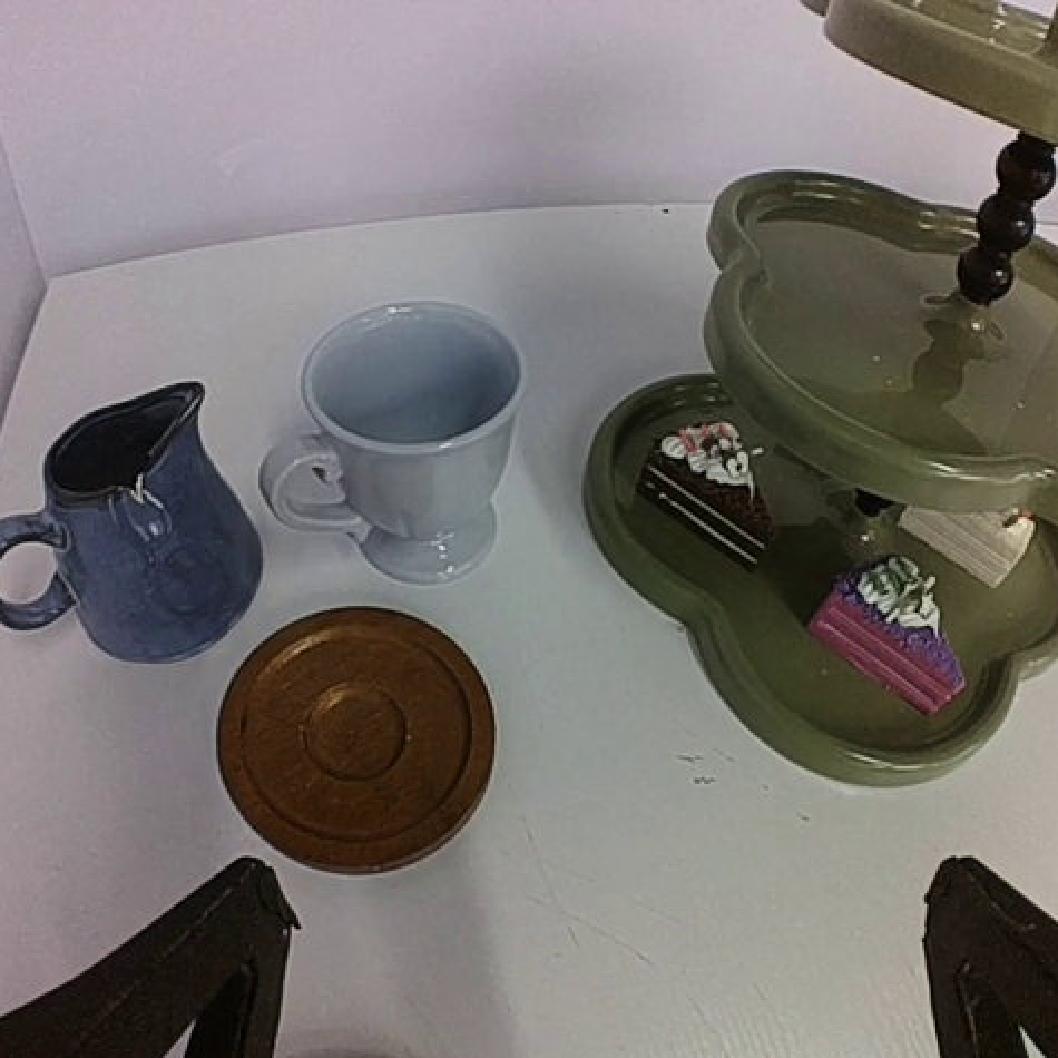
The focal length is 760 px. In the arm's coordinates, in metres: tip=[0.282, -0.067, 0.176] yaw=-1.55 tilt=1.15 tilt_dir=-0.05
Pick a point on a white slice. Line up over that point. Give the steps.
White slice: pixel (967, 544)
Going straight down, the gripper lands at: (533, 1001)
Offset right in the image ≈ 0.203 m
Offset up in the image ≈ 0.200 m
Image right, in the arm's axes = (cos(yaw), sin(yaw)) = (cos(-1.55), sin(-1.55)) = (0.021, -1.000)
Image up, in the arm's axes = (-sin(yaw), cos(yaw)) = (1.000, 0.021)
Move = offset right · image right + offset up · image up = 0.203 · (0.021, -1.000) + 0.200 · (1.000, 0.021) = (0.204, -0.199) m
New position = tip + move = (0.282, -0.067) + (0.204, -0.199) = (0.486, -0.266) m
Length of the move = √(0.204² + (-0.199)²) = 0.285 m
Lined up before the move (within 0.02 m)? 0.285 ≥ 0.02, so no
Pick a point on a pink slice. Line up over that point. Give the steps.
Pink slice: pixel (887, 624)
Going straight down, the gripper lands at: (533, 1001)
Offset right in the image ≈ 0.137 m
Offset up in the image ≈ 0.142 m
Image right, in the arm's axes = (cos(yaw), sin(yaw)) = (cos(-1.55), sin(-1.55)) = (0.021, -1.000)
Image up, in the arm's axes = (-sin(yaw), cos(yaw)) = (1.000, 0.021)
Move = offset right · image right + offset up · image up = 0.137 · (0.021, -1.000) + 0.142 · (1.000, 0.021) = (0.145, -0.134) m
New position = tip + move = (0.282, -0.067) + (0.145, -0.134) = (0.427, -0.201) m
Length of the move = √(0.145² + (-0.134)²) = 0.197 m
Lined up before the move (within 0.02 m)? 0.197 ≥ 0.02, so no
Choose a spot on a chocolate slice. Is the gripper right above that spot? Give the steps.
Chocolate slice: pixel (707, 477)
Going straight down, the gripper lands at: (533, 1001)
Offset right in the image ≈ 0.067 m
Offset up in the image ≈ 0.221 m
Image right, in the arm's axes = (cos(yaw), sin(yaw)) = (cos(-1.55), sin(-1.55)) = (0.021, -1.000)
Image up, in the arm's axes = (-sin(yaw), cos(yaw)) = (1.000, 0.021)
Move = offset right · image right + offset up · image up = 0.067 · (0.021, -1.000) + 0.221 · (1.000, 0.021) = (0.222, -0.062) m
New position = tip + move = (0.282, -0.067) + (0.222, -0.062) = (0.504, -0.129) m
Length of the move = √(0.222² + (-0.062)²) = 0.230 m
Lined up (within 0.02 m)? 0.230 ≥ 0.02, so no
